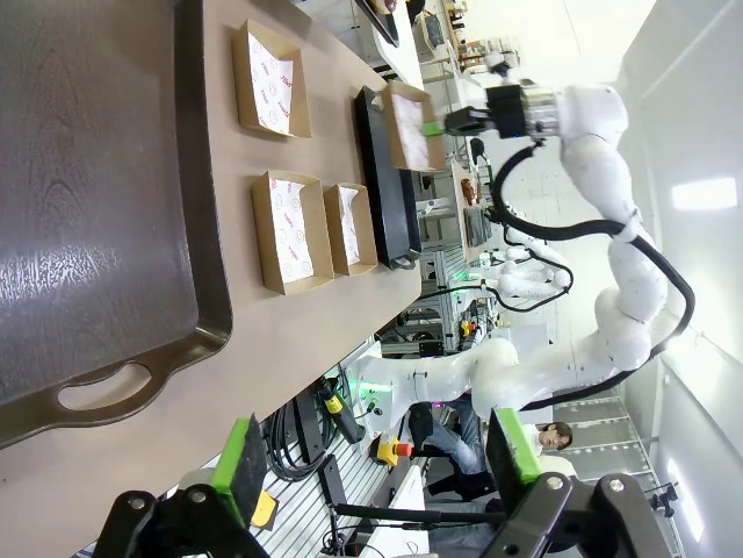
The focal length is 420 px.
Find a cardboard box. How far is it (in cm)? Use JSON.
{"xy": [360, 208], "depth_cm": 77.2}
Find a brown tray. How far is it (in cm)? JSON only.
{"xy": [112, 270], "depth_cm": 28.0}
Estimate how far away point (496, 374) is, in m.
0.950
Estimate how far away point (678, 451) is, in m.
2.843
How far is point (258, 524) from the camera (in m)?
0.567
